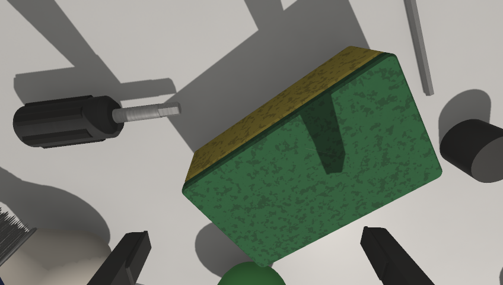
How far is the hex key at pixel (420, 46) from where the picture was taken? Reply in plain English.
12.6 centimeters, roughly.
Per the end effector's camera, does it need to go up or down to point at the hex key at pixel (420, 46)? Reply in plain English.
Looks like up.
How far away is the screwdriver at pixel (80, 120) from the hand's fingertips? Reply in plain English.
Roughly 9.8 centimeters.
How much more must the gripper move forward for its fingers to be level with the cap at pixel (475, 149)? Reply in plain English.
4.4 centimeters in the pointing direction.
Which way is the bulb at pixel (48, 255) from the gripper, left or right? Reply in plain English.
My answer: left.
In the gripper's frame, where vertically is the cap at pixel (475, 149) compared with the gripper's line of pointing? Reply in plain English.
1.8 centimeters up in the wrist view.
